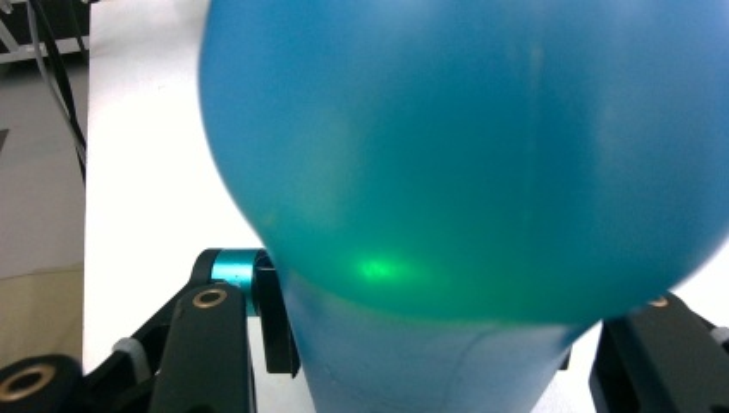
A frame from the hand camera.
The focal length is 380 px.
How far would I have to move to get from the surface at (x=284, y=391) to the surface at (x=42, y=334) in a straight line in mm? 276 millimetres
Compute the depth of the surface at (x=102, y=283) in camera coordinates. (in mm) 199 millimetres
how far is the surface at (x=167, y=262) from the surface at (x=102, y=283) in real life
(in mm) 34 millimetres
Tell me how far it is between the surface at (x=19, y=98) and the surface at (x=54, y=308). (in mm) 1743 millimetres
Which object, the surface at (x=55, y=166) or the surface at (x=284, y=391), has more distance to the camera? the surface at (x=55, y=166)
Please tell me the depth of the surface at (x=167, y=262) as seen from the camera. (in mm) 208 millimetres
